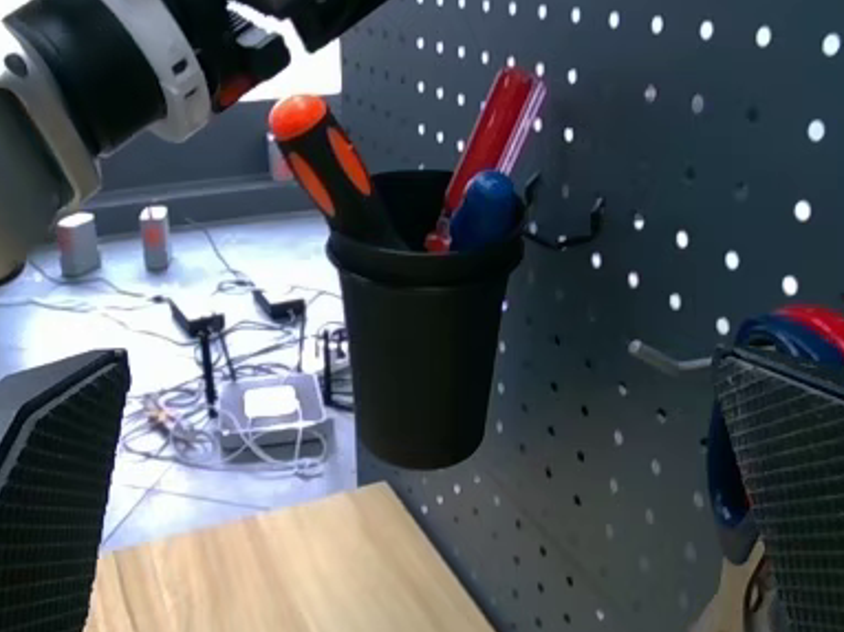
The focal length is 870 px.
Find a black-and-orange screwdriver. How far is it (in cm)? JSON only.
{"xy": [325, 170], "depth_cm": 30.9}
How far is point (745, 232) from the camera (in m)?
0.26
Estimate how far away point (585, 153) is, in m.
0.34
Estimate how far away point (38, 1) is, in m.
0.23
